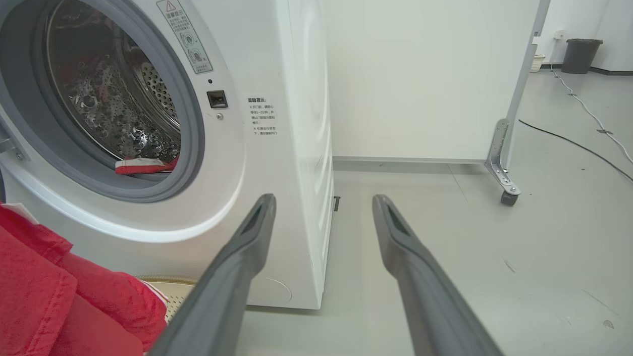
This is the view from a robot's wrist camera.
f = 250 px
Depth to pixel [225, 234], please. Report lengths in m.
I'd estimate 0.394 metres.
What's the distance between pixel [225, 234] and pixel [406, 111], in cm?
66.9 centimetres or so.
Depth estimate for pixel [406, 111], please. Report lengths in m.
About 0.804 metres from the camera.
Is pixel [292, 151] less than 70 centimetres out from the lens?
Yes.
